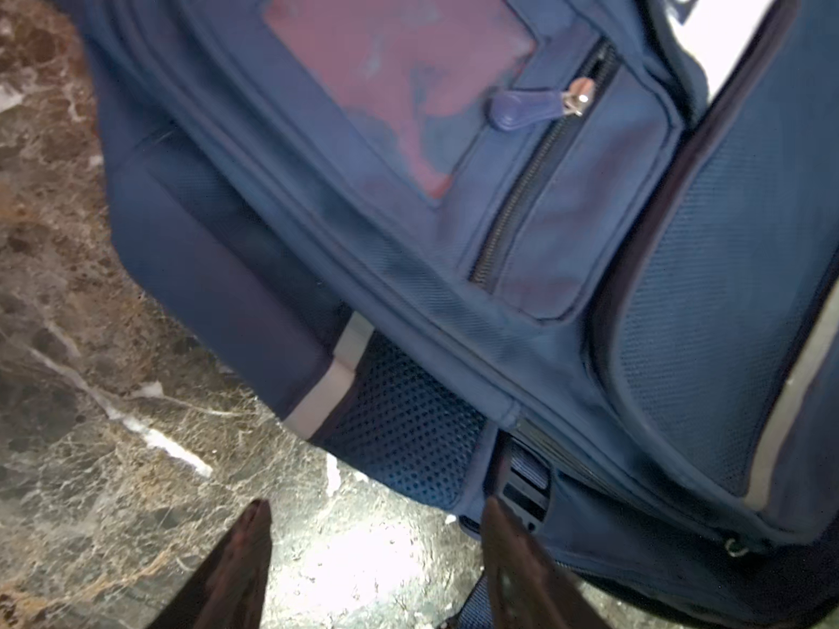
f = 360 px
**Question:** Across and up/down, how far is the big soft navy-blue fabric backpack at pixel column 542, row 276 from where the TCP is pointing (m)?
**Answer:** 0.062 meters to the right, then 0.039 meters up

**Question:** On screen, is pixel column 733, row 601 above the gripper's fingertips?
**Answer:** no

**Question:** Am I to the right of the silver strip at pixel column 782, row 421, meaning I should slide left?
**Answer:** no

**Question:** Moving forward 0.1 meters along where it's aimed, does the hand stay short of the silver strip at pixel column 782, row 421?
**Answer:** no

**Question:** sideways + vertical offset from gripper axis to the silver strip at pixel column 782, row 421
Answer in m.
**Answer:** 0.183 meters to the right, then 0.026 meters down

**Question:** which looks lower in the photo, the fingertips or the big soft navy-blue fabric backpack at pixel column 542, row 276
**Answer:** the fingertips

